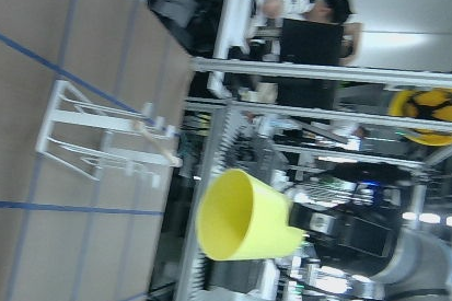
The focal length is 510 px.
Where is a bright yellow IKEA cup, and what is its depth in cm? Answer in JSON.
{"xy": [243, 213], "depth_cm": 53.2}
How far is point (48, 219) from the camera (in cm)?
95.4
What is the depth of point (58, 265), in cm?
101.9
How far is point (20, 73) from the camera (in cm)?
80.4
